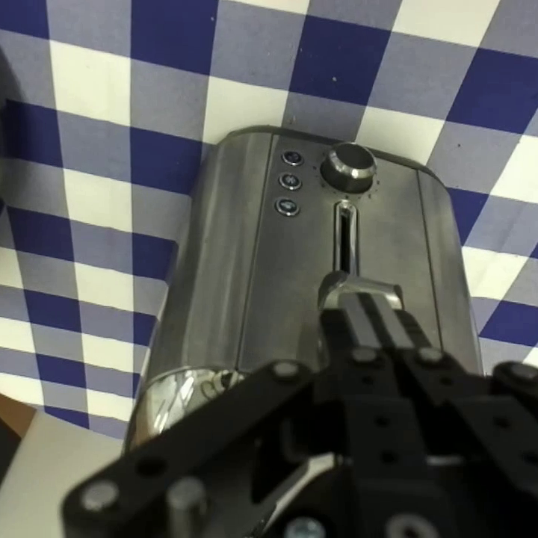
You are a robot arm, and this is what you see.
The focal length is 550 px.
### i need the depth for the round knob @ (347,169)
267 millimeters

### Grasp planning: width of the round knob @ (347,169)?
25 millimeters

